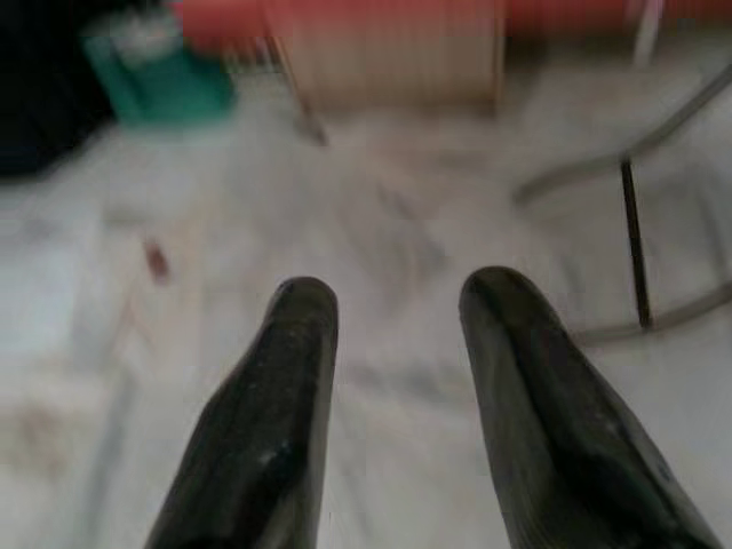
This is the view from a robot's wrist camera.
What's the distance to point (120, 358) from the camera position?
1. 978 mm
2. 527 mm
1. 978 mm
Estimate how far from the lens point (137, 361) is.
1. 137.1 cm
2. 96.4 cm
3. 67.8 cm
2. 96.4 cm
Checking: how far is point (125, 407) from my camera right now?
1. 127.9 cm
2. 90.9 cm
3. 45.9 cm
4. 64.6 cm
2. 90.9 cm
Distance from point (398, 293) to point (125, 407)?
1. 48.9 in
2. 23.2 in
2. 23.2 in
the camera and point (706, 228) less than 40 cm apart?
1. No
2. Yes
1. No
